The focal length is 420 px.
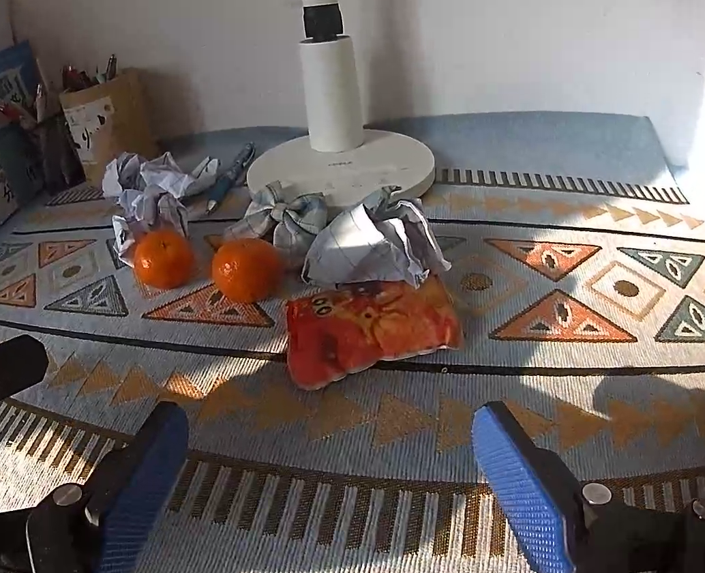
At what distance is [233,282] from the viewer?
0.225 metres

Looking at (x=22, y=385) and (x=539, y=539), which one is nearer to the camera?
(x=539, y=539)

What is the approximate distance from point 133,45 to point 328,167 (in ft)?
0.968

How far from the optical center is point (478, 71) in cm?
36.0

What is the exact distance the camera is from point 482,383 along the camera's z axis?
0.182 m

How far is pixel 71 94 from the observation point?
330 millimetres

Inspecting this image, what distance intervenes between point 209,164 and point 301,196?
13.8 centimetres

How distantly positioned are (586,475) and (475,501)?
4.9 cm

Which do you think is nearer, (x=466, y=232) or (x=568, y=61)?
(x=466, y=232)

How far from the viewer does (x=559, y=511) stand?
6.6cm

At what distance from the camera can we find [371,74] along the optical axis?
1.251ft

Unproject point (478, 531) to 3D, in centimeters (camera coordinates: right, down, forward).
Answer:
(4.8, 8.9, 13.0)

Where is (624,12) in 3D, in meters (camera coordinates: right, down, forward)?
(0.271, -0.267, 0.281)

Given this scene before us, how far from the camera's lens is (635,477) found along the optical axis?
0.133 meters

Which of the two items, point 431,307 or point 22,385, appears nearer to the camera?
point 22,385

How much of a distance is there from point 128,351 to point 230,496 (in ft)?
0.370

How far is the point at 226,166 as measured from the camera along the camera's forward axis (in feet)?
1.289
